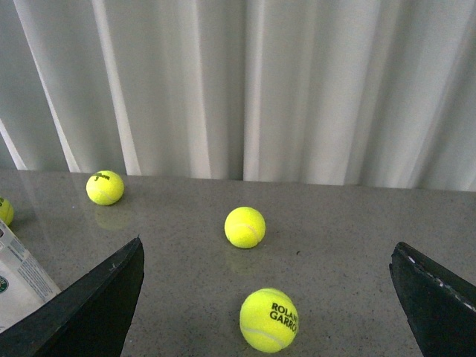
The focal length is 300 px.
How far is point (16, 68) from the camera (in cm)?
61.3
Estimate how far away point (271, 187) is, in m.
0.670
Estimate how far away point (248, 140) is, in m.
0.643
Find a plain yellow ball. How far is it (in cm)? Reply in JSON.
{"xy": [105, 186], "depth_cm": 56.6}
